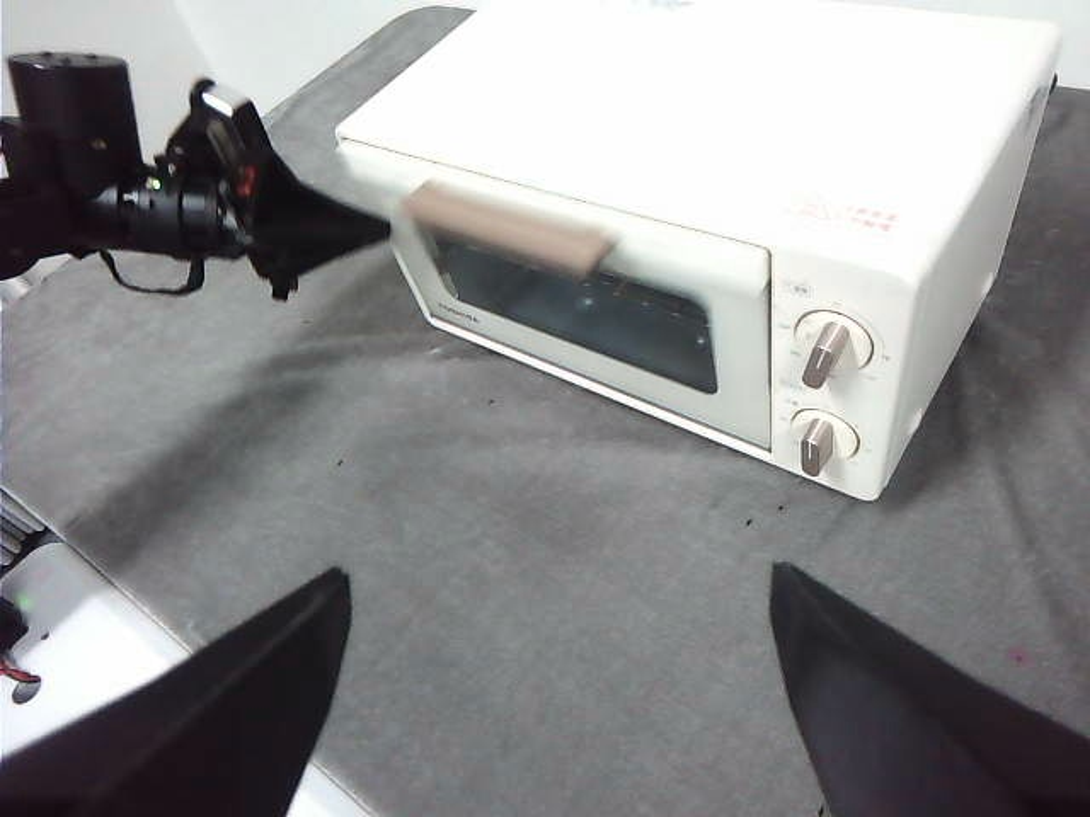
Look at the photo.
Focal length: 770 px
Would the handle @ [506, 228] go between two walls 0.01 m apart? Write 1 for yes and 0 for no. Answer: 0
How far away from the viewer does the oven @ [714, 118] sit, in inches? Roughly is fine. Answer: 16 in
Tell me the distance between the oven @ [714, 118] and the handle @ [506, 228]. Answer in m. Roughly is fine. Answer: 0.12 m
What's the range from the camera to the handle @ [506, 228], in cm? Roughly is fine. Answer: 42 cm
